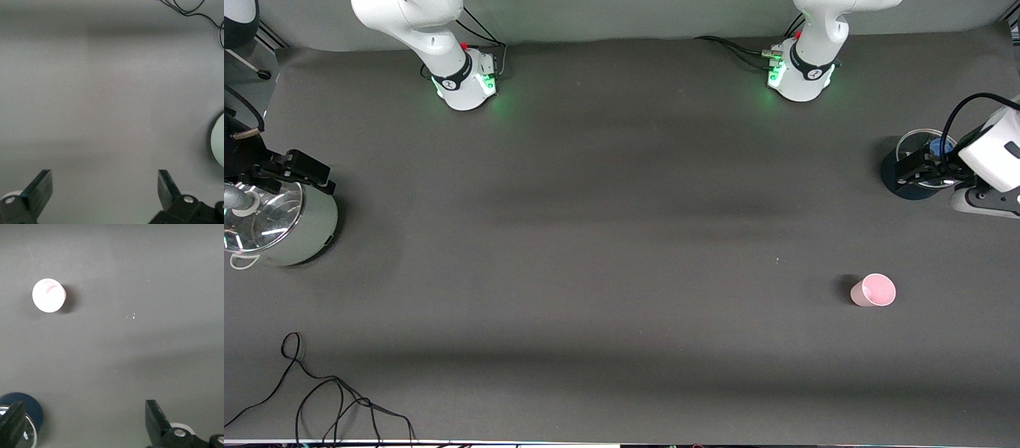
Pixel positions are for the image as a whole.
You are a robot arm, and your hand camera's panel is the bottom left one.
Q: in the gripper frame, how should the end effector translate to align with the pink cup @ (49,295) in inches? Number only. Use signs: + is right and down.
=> (-4, -5)
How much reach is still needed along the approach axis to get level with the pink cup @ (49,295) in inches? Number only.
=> 13
